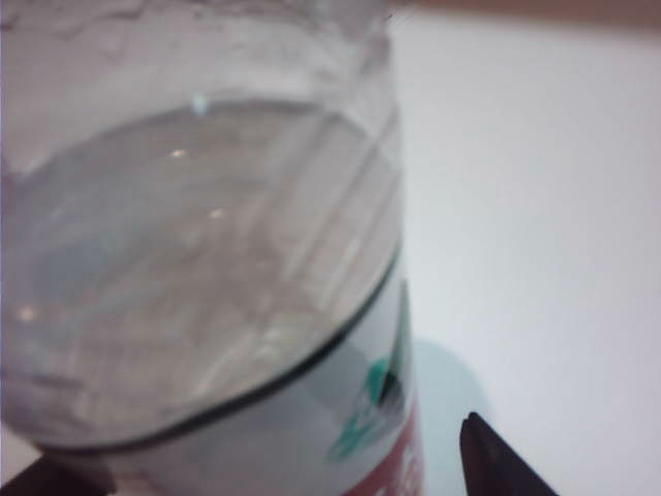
Point (375, 156) has a depth from the camera of 28.9 cm.
Relative to the camera, point (268, 198) sits at a depth of 27.2 cm.
Point (517, 55) is at a depth of 32.6 cm.
Between point (445, 412) and point (226, 173), the object deeper in the scene is point (226, 173).
The camera is separated from point (569, 308) by 18.8 cm.
The range from the camera to point (280, 164) is 29.3 cm.
